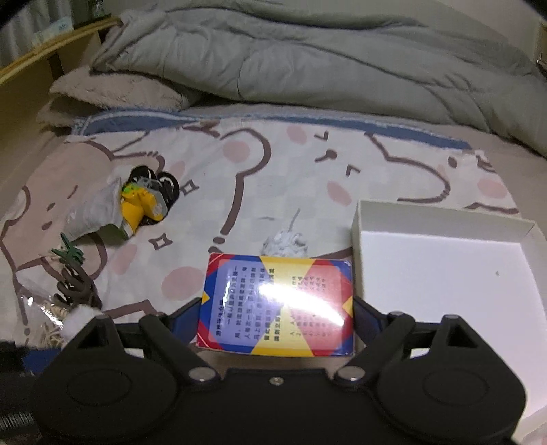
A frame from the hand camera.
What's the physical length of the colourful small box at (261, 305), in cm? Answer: Looks like 7.8 centimetres.
